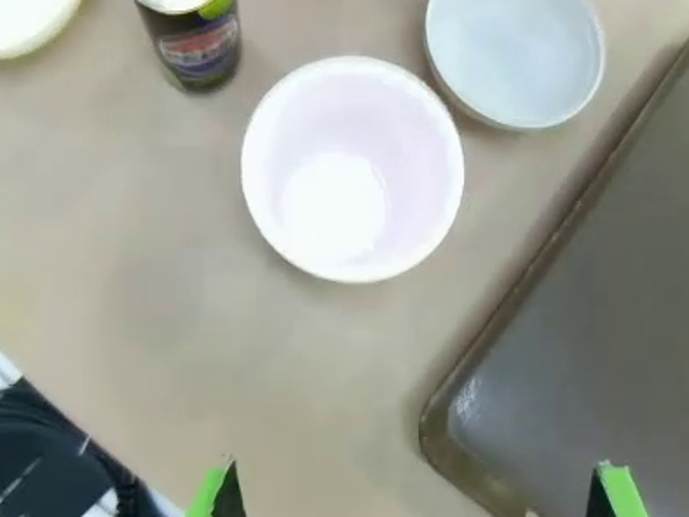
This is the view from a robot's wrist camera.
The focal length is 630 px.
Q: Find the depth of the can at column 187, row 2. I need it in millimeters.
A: 267
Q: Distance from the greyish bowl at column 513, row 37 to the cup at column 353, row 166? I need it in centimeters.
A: 14.2
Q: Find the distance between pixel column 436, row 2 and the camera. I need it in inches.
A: 14.3
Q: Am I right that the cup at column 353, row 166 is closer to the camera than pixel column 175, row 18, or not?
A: No.
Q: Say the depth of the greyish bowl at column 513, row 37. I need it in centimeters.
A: 39.9
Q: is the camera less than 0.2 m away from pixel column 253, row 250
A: No.
